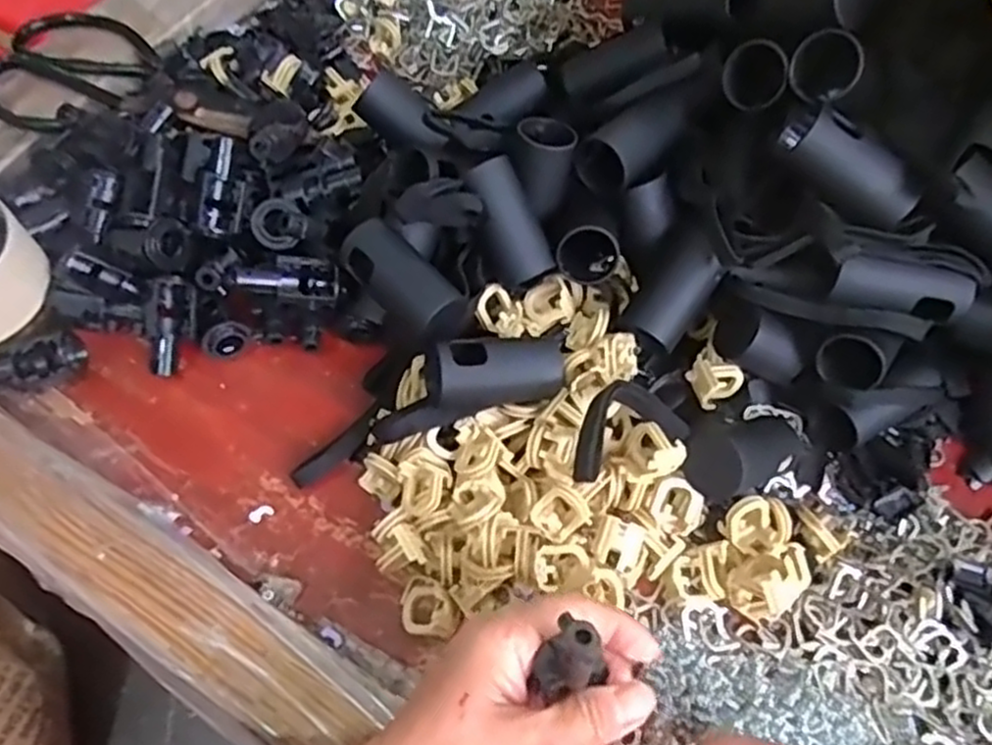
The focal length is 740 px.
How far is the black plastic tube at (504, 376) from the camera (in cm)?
34.8
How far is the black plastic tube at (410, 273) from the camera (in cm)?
35.5
